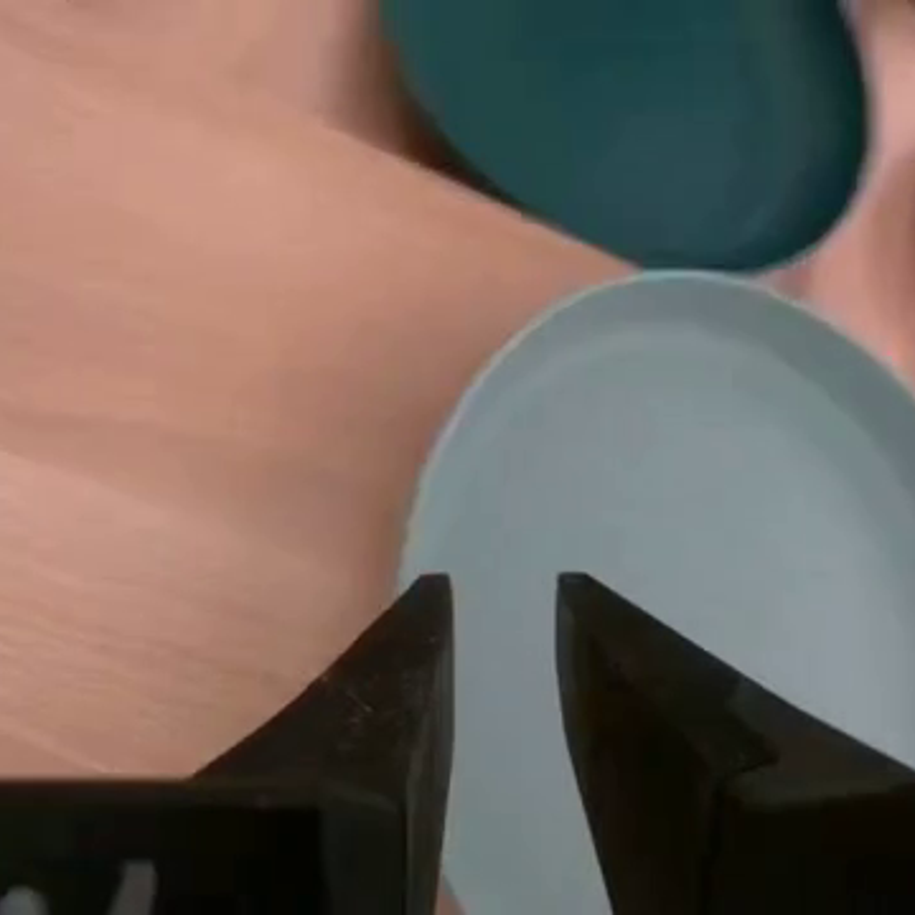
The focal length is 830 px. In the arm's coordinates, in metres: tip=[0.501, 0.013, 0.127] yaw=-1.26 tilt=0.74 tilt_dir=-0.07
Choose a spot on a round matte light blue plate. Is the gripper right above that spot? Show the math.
Round matte light blue plate: at (690, 453)
Going straight down, the gripper lands at: (361, 657)
Gap right in the image ≈ 0.083 m
Gap up in the image ≈ 0.052 m
Image right, in the arm's axes = (cos(yaw), sin(yaw)) = (cos(-1.26), sin(-1.26)) = (0.306, -0.952)
Image up, in the arm's axes = (-sin(yaw), cos(yaw)) = (0.952, 0.306)
Move = gap right × image right + gap up × image up = 0.083 × (0.306, -0.952) + 0.052 × (0.952, 0.306) = (0.075, -0.063) m
Target = tip + move = (0.501, 0.013) + (0.075, -0.063) = (0.576, -0.050) m
Length of the move = √(0.075² + (-0.063)²) = 0.098 m
Lined up (within 0.02 m)? 0.098 ≥ 0.02, so no
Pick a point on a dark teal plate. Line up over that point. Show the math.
Dark teal plate: at (657, 118)
Going straight down, the gripper lands at: (361, 657)
Gap right in the image ≈ 0.116 m
Gap up in the image ≈ 0.203 m
Image right, in the arm's axes = (cos(yaw), sin(yaw)) = (cos(-1.26), sin(-1.26)) = (0.306, -0.952)
Image up, in the arm's axes = (-sin(yaw), cos(yaw)) = (0.952, 0.306)
Move = gap right × image right + gap up × image up = 0.116 × (0.306, -0.952) + 0.203 × (0.952, 0.306) = (0.229, -0.048) m
Target = tip + move = (0.501, 0.013) + (0.229, -0.048) = (0.730, -0.035) m
Length of the move = √(0.229² + (-0.048)²) = 0.234 m
Already lined up (within 0.02 m)? 0.234 ≥ 0.02, so no
